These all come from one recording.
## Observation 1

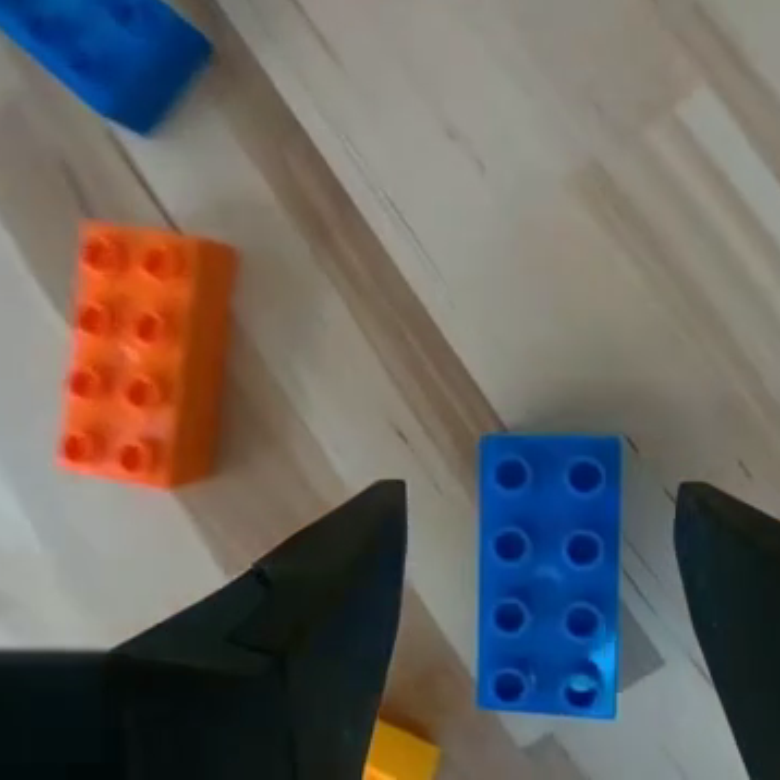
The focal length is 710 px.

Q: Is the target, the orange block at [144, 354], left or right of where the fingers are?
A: left
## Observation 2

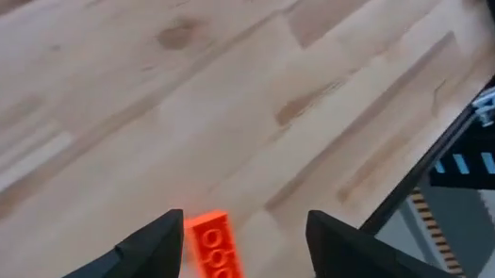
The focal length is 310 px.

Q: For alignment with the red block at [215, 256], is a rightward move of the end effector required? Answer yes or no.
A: no
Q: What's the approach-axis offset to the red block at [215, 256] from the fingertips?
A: approx. 0.096 meters
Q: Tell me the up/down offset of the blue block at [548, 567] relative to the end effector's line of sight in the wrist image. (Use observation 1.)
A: down: 0.032 meters
